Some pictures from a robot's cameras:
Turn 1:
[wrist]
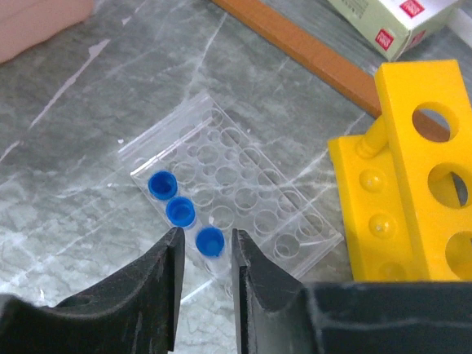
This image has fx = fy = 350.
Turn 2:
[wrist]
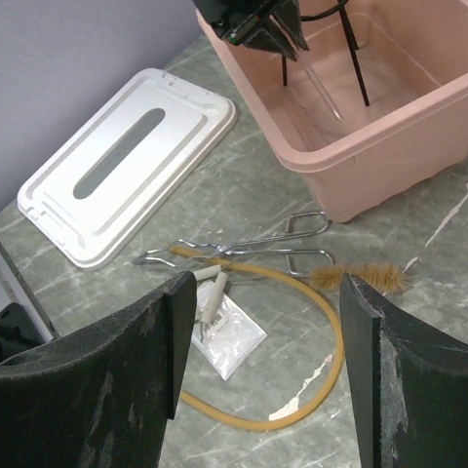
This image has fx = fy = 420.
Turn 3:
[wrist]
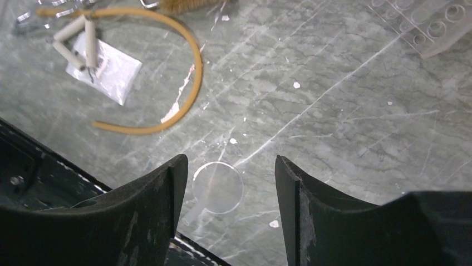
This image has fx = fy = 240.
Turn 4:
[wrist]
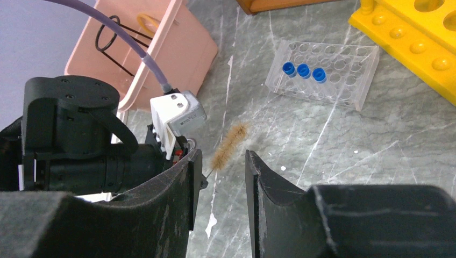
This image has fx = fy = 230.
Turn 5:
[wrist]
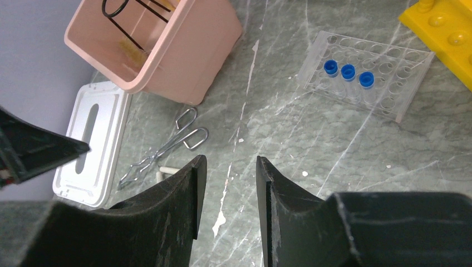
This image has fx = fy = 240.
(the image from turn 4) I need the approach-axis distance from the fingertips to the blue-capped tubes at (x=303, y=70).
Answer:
14.4cm.
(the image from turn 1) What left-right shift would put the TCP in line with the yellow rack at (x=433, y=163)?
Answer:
10.2cm right.
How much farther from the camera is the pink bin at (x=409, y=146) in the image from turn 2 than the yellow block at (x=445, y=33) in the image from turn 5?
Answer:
9.2cm.
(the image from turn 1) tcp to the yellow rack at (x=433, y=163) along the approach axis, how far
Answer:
3.2cm.
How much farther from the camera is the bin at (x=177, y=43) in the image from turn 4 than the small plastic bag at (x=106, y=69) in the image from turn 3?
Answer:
6.4cm.
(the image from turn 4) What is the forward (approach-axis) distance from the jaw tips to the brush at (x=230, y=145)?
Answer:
15.0cm.
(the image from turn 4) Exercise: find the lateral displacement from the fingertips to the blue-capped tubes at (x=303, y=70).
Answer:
8.8cm right.
